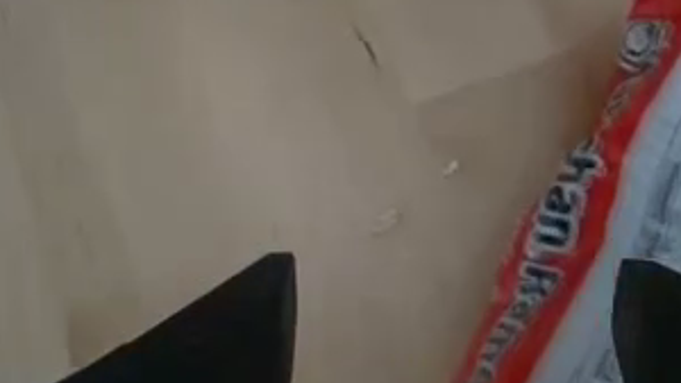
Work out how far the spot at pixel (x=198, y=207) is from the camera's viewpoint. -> It's about 18.3 cm away.
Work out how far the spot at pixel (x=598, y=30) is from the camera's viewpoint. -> It's about 19.7 cm away.
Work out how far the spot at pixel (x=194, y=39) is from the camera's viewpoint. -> It's about 19.4 cm away.
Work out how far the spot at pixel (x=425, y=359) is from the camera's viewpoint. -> It's about 17.6 cm away.
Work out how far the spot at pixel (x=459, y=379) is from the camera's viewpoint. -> It's about 17.0 cm away.
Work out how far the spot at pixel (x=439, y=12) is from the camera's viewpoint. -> It's about 19.7 cm away.
